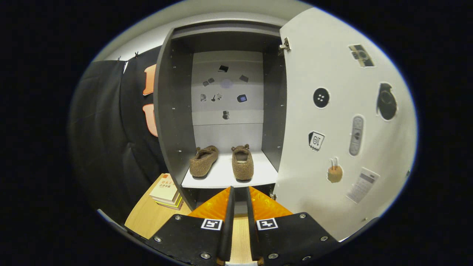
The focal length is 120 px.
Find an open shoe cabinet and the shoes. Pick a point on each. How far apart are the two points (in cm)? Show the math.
Open shoe cabinet: pixel (173, 122), depth ~ 37.3 cm
Shoes: pixel (242, 163), depth ~ 39.7 cm
Offset in the image plane ~ 28.7 cm
Depth offset = 39.7 - 37.3 = 2.4 cm
Straight-line distance = sqrt(offset in the image plane**2 + depth offset**2) = sqrt(28.7**2 + 2.4**2) = 28.8 cm
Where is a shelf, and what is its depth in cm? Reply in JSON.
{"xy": [221, 177], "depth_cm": 42.6}
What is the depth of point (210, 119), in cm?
57.0
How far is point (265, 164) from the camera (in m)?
0.519
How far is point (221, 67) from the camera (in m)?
0.498
